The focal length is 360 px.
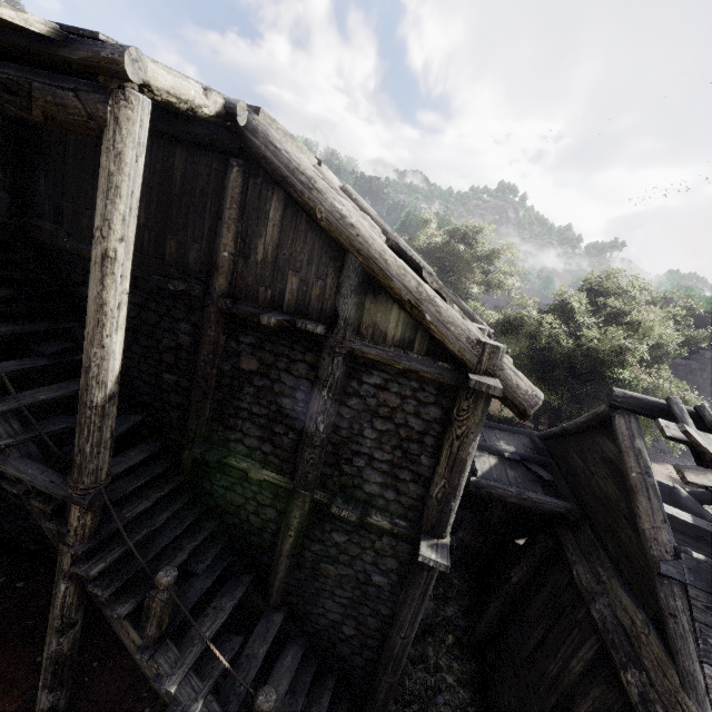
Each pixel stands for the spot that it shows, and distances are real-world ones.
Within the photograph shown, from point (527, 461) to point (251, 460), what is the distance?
7878 mm

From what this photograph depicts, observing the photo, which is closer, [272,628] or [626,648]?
[626,648]

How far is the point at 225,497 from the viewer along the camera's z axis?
7141mm

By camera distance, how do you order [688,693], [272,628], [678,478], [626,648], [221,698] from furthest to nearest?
[678,478] → [272,628] → [221,698] → [626,648] → [688,693]

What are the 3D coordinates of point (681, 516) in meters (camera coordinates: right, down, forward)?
(8.51, 4.20, 9.30)

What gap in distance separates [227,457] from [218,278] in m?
3.39

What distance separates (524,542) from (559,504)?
1.93 metres

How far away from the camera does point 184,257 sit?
653 centimetres

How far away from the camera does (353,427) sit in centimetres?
627

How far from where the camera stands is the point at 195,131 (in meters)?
5.93

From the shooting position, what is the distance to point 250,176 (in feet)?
19.7

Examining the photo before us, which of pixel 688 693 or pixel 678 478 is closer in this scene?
pixel 688 693

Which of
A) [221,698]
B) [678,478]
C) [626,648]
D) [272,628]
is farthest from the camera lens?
[678,478]

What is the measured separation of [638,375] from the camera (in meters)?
12.3

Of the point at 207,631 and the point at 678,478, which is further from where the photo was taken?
the point at 678,478

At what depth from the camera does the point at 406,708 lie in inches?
305

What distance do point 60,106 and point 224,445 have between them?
549 cm

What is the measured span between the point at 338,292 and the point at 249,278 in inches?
66.4

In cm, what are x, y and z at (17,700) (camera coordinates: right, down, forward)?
(-622, 632, 654)

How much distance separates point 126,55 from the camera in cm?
363

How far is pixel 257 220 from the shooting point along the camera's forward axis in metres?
6.11

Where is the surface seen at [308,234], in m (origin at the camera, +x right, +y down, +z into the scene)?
(-0.79, -2.04, 5.96)

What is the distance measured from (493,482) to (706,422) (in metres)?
4.20
